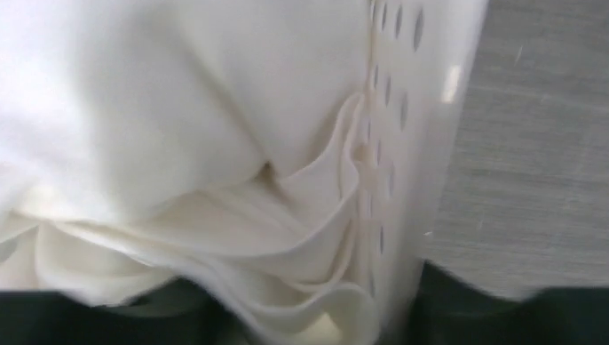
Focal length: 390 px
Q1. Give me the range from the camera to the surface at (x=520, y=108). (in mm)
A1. about 144 millimeters

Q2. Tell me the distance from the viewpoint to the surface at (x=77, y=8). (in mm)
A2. about 129 millimeters

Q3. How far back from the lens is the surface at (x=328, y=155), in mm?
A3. about 145 millimeters

